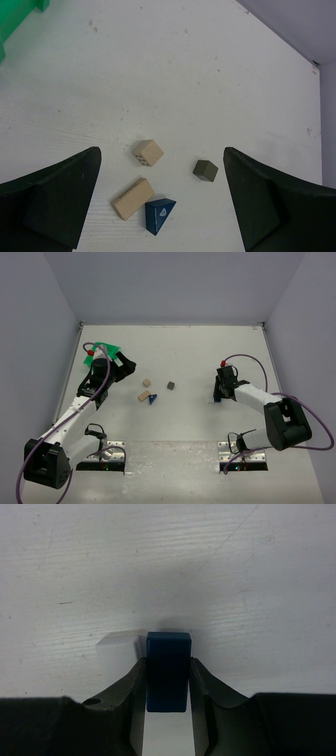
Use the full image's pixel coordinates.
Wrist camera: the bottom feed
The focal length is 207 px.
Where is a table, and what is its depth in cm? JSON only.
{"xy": [252, 567], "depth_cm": 13.7}
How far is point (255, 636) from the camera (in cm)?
15.2
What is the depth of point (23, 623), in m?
0.158
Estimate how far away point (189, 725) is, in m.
0.180
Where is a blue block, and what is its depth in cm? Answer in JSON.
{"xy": [168, 648], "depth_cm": 13.4}
